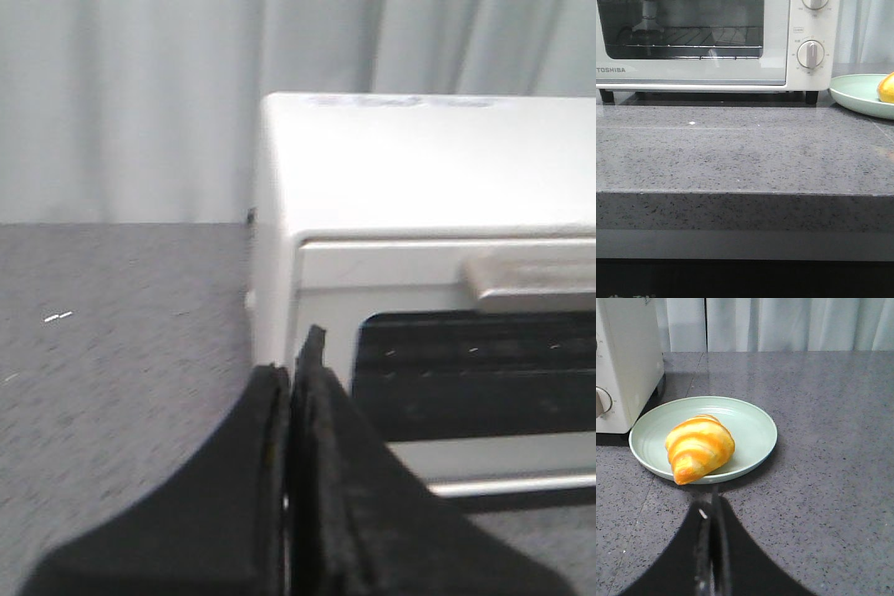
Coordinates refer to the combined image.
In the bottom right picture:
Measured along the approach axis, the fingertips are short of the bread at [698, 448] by 20cm.
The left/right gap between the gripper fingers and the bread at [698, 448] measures 1cm left.
